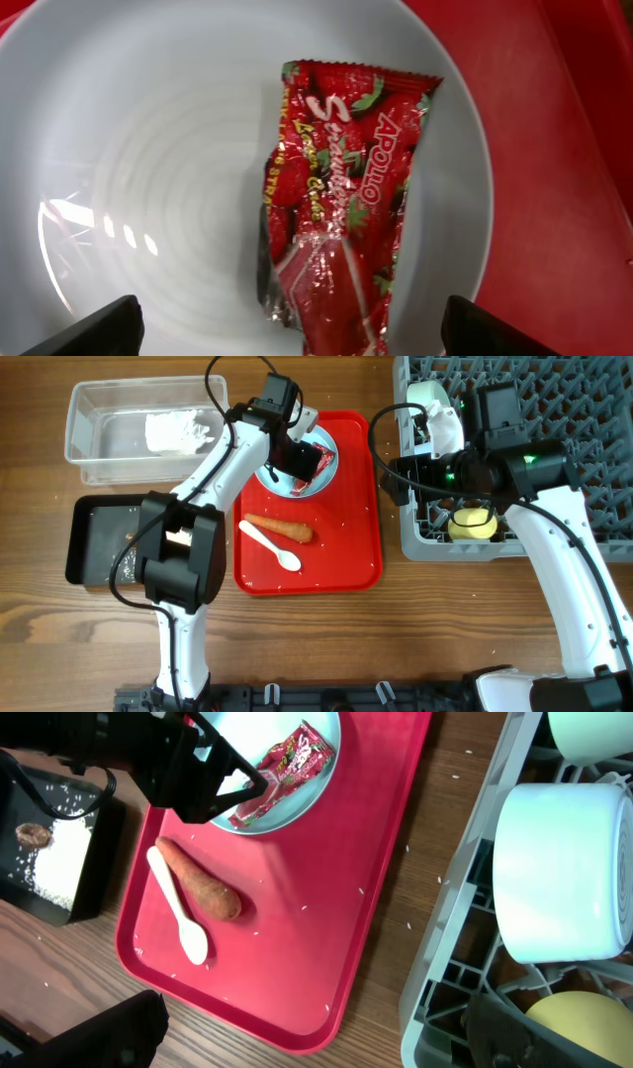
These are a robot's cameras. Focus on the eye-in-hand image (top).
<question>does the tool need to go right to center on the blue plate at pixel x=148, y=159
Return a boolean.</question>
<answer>False</answer>
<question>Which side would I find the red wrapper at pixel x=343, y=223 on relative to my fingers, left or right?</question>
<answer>Right.</answer>
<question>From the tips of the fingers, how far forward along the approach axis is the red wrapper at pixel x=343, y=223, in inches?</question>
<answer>1.4 in.</answer>
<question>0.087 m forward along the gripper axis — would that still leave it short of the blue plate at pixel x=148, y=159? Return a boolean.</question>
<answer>False</answer>
